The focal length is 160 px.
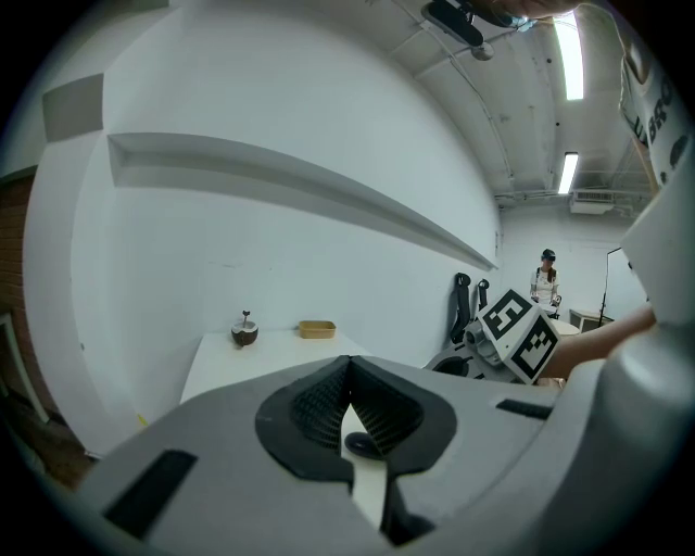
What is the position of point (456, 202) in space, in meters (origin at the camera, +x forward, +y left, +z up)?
(1.377, -1.069, 0.736)

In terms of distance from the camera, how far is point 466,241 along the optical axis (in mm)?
1564

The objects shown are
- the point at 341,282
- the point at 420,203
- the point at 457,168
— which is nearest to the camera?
the point at 341,282

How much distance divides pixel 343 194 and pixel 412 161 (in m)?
0.575

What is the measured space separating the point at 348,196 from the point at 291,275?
20.64 inches

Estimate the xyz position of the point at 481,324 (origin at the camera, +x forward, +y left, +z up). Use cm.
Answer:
(16.5, -16.2, -5.9)

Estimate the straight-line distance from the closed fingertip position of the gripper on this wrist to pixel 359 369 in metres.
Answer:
0.018

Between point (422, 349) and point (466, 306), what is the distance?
88.3 centimetres

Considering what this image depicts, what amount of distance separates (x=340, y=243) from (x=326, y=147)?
0.469 meters

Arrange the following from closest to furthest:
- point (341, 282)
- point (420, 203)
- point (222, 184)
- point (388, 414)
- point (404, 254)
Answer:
point (388, 414) → point (222, 184) → point (341, 282) → point (420, 203) → point (404, 254)

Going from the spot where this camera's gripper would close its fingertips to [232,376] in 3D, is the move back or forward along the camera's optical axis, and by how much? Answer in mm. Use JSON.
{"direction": "forward", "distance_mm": 246}

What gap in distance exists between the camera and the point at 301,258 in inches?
29.59

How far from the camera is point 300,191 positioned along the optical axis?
2.318 ft

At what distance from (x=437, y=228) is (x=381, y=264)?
2.106 ft

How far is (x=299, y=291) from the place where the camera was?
760 millimetres

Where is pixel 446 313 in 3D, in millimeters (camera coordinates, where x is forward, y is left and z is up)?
(1742, -1154, -435)

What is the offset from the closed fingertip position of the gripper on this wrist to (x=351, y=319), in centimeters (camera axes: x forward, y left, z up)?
(84.2, -0.7, -20.4)

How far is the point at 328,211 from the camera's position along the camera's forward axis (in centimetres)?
79.9

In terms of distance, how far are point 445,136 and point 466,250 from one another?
4.498ft

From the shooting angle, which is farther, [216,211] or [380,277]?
[380,277]

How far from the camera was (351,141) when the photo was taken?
2.182 feet

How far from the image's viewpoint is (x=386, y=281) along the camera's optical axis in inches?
42.68

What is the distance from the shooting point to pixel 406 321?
128.2 centimetres

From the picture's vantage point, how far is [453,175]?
4.391 feet

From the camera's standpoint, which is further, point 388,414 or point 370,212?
point 370,212

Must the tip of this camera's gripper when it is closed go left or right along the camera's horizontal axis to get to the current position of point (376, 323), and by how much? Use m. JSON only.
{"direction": "right", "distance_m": 0.177}
